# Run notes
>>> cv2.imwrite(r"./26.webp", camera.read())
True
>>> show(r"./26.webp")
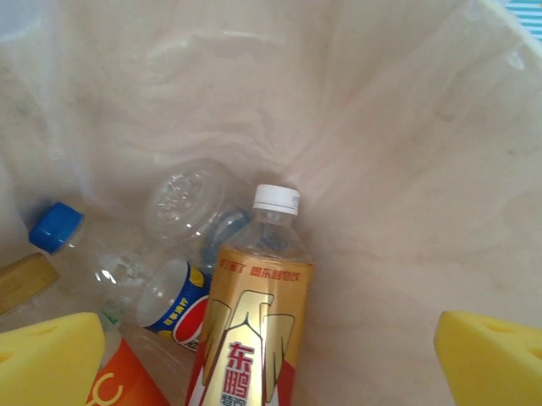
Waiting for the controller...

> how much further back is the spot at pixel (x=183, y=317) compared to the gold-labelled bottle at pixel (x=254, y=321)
0.046 metres.
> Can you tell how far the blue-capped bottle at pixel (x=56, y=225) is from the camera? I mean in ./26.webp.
0.202 metres.
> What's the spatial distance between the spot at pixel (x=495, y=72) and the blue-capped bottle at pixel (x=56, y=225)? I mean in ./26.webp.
0.227 metres.
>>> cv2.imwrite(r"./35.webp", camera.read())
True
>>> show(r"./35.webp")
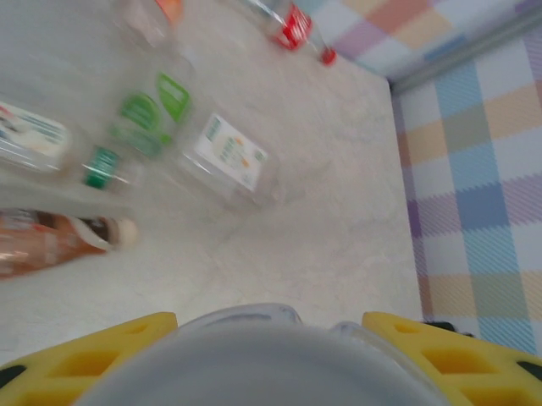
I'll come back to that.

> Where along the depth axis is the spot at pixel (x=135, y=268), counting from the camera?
0.355 metres.
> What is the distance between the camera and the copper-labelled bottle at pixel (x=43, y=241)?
0.265 metres.
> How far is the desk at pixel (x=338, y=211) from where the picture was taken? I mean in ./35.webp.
0.583 metres.
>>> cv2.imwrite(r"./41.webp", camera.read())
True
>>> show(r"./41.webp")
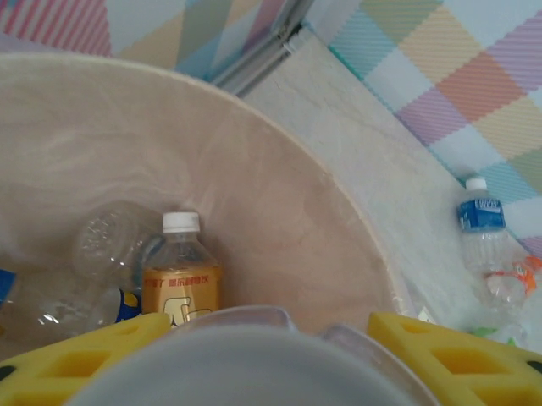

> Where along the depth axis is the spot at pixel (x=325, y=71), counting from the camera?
0.565 metres.
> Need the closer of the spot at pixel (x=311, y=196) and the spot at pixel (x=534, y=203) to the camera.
The spot at pixel (x=311, y=196).
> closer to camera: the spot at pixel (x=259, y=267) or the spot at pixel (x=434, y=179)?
The spot at pixel (x=259, y=267).
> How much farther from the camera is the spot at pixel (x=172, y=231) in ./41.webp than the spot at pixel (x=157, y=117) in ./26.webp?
0.096 metres.
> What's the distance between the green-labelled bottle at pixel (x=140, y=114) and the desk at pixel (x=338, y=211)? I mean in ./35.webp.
0.371 metres.
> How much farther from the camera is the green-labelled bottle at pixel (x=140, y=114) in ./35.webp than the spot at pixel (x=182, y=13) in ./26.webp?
0.225 metres.
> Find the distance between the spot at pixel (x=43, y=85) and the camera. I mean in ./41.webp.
0.132 metres.
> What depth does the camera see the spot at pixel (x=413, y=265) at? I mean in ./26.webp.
0.163 metres.
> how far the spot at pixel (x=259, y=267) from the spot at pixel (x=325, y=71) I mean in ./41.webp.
0.425 metres.
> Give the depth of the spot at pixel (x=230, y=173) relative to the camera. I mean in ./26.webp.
0.243 metres.
